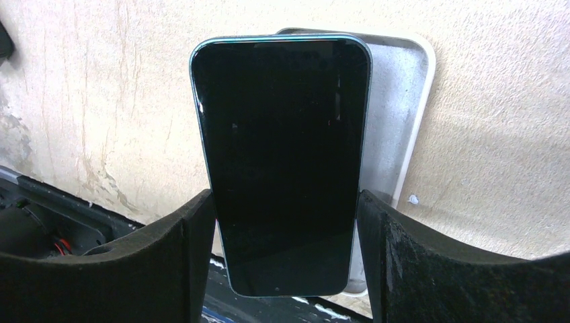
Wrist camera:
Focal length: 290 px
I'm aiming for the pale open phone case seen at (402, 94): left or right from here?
I'd say right.

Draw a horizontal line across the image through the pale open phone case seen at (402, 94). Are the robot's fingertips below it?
Yes.

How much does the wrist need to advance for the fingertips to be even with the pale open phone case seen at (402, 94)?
Looks like 27 millimeters.

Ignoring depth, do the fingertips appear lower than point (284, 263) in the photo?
No.

